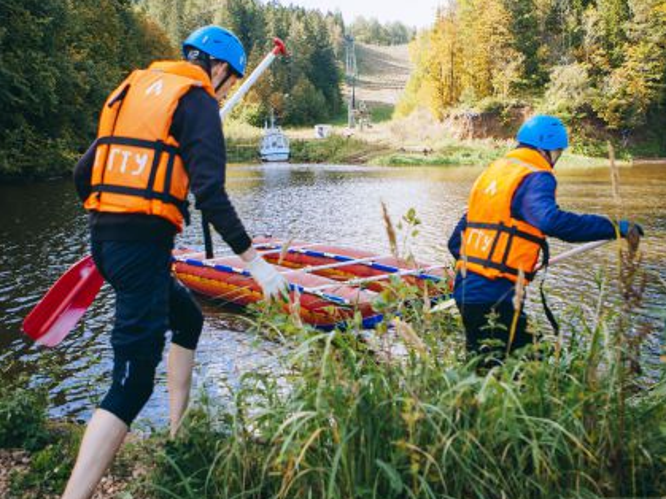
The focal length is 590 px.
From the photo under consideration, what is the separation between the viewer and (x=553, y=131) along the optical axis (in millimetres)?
4084

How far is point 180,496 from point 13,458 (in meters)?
1.31

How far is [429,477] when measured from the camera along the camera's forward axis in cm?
238

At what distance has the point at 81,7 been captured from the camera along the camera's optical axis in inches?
1653

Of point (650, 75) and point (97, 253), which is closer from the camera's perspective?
point (97, 253)

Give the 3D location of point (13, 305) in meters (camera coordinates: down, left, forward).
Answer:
(0.92, 5.28, 9.99)

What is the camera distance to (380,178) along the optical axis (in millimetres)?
36291

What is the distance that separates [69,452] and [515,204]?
124 inches

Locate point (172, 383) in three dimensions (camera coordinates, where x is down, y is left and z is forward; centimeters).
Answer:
(78, 93, 349)

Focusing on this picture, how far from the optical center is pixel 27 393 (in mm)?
4034

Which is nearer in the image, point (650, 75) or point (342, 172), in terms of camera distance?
point (342, 172)

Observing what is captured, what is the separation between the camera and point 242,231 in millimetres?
2894

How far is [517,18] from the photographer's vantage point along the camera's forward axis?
190 feet

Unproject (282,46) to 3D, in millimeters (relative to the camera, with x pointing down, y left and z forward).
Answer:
(-1911, 477, 5525)

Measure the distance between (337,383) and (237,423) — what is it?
0.68 meters

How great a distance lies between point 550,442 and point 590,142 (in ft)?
174

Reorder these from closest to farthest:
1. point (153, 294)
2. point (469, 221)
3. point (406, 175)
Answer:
point (153, 294) < point (469, 221) < point (406, 175)

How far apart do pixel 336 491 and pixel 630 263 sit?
57.5 inches

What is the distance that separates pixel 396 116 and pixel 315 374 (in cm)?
7677

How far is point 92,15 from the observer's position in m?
44.7

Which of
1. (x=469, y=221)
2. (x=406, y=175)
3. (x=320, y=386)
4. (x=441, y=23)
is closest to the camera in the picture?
(x=320, y=386)

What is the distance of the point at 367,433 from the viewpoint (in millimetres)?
2452
